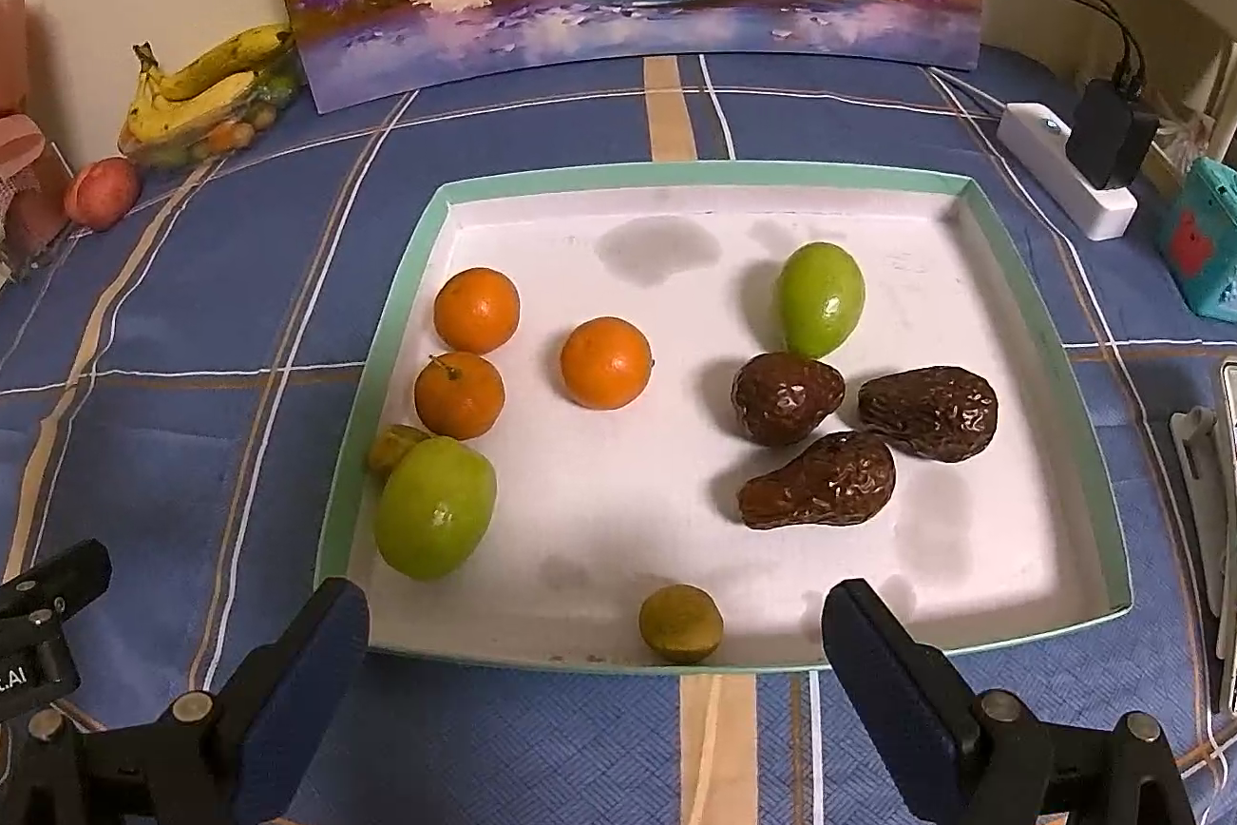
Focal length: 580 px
where is the power strip relative to the camera? answer as x, y, z in cm, using x right, y down, z forward.
=> (29.8, -19.2, 27.2)
